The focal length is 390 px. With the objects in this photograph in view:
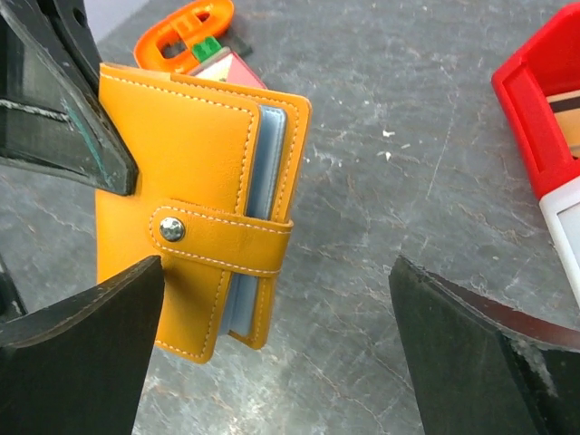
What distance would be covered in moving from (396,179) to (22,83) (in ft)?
0.873

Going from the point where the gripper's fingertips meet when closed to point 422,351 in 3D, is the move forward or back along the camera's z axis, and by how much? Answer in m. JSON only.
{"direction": "back", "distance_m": 0.033}

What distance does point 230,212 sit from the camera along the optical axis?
139mm

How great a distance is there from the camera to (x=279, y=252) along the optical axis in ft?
0.468

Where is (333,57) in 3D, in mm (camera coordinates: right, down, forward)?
(47, -176, 430)

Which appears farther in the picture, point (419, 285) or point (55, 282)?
point (55, 282)

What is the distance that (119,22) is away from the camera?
24.30 inches

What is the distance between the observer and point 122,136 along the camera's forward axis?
0.148 m

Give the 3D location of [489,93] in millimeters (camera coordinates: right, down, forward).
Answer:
(177, -109, 349)

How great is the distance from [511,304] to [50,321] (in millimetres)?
267

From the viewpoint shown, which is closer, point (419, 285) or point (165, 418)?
point (419, 285)

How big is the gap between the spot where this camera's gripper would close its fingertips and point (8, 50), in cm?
13.6

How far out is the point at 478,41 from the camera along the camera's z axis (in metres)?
0.384

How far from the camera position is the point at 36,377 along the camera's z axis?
70mm

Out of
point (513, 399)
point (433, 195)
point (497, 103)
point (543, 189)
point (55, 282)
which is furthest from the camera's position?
point (55, 282)

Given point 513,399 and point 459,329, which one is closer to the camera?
point 513,399

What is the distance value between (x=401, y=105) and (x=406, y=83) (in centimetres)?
2.9

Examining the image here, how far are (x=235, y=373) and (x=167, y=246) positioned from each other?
0.176m

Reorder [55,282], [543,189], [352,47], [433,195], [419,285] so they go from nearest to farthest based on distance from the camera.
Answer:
[419,285]
[543,189]
[433,195]
[55,282]
[352,47]

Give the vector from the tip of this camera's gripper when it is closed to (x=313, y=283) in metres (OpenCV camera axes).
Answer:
(0.023, 0.034, 0.156)

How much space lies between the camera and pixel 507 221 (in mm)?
287

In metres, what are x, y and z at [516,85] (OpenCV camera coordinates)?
(0.173, -0.101, 0.302)

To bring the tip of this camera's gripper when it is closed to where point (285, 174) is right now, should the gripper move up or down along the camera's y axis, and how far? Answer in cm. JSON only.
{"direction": "up", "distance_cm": 3.2}

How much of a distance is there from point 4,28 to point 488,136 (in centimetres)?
32.9

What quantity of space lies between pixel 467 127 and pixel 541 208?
10.8cm

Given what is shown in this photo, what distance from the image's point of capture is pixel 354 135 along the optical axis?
367 mm

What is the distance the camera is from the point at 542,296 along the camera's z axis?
25.7cm
